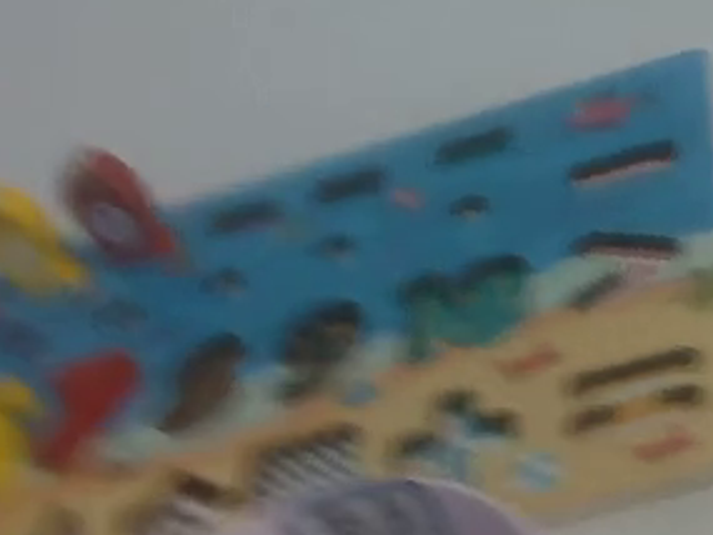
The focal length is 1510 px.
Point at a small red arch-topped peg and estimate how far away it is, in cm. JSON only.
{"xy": [108, 198], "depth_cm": 48.5}
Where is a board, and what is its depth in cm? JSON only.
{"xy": [486, 298], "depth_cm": 41.3}
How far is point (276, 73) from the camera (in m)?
0.567
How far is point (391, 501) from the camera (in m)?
0.309
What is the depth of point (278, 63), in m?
0.572
